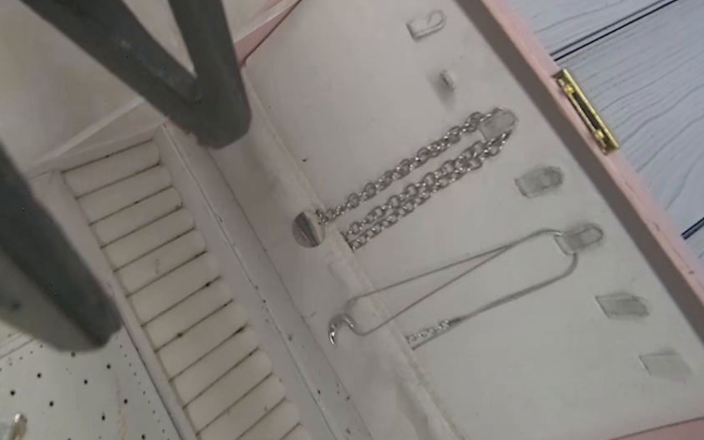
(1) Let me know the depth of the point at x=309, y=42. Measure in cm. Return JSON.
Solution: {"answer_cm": 27.4}
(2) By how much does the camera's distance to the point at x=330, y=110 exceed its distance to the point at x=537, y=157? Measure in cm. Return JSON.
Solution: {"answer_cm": 4.0}
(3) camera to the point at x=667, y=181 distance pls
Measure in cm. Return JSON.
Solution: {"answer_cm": 55.3}
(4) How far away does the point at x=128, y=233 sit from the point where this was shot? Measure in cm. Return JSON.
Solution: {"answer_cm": 28.2}
